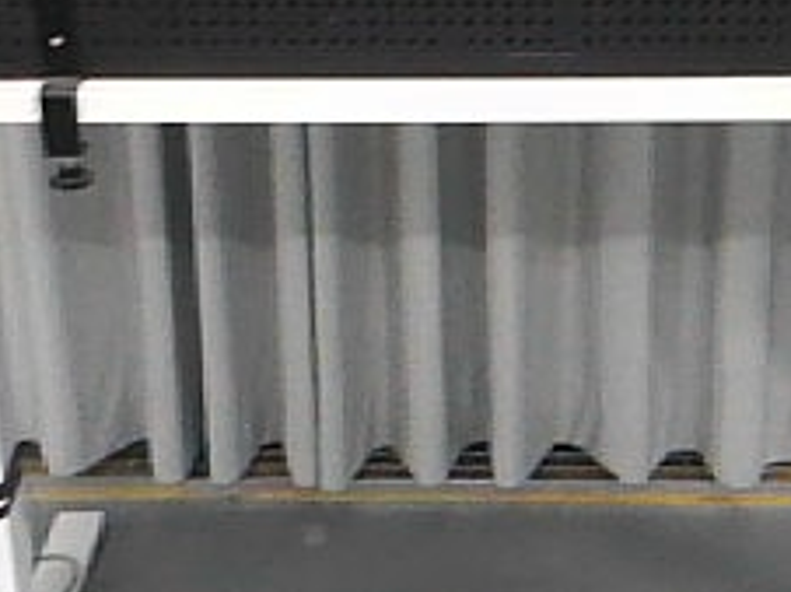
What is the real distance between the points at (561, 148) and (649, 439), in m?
0.414
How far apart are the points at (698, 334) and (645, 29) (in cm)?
95.0
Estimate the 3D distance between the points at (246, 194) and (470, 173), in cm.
29.6
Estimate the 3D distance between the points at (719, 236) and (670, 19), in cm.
84.1
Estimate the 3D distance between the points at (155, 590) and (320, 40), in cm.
104.4
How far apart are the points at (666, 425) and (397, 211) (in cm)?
47.0
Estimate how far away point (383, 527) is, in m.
2.333
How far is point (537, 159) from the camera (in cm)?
216.4
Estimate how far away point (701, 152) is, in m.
2.212
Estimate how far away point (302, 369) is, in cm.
227.9
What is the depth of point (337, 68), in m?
1.407
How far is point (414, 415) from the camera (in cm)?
232.3
